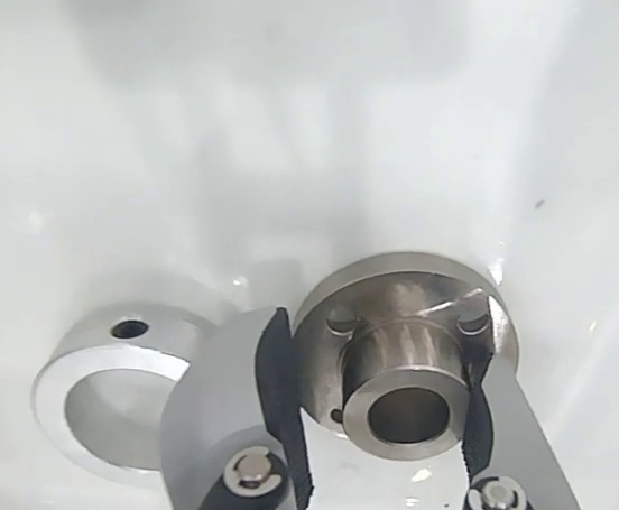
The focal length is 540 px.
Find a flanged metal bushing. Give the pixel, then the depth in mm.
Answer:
(398, 378), 111 mm

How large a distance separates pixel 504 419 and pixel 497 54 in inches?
2.66

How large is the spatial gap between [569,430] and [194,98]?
0.131 meters

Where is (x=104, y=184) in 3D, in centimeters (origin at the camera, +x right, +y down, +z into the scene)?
(-4.0, -1.3, 11.6)

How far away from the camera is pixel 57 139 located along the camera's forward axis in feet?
0.366

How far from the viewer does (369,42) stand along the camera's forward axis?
0.330ft

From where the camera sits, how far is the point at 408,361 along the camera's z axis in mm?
111

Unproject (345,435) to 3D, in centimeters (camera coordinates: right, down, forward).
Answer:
(0.9, 4.4, 12.8)

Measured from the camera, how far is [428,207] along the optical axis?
4.51 inches

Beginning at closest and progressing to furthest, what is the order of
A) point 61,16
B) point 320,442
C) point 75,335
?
1. point 61,16
2. point 75,335
3. point 320,442

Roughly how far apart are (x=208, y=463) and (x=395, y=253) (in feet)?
0.194

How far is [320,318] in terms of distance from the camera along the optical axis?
12.1 centimetres

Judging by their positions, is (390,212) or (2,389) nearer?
(390,212)

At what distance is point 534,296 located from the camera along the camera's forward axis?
4.86 inches

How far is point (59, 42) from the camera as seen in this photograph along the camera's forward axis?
103mm

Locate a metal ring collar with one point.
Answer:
(111,413)

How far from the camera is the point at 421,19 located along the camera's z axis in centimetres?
9.8

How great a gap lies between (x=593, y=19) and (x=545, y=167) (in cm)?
2.7

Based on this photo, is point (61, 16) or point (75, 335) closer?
point (61, 16)
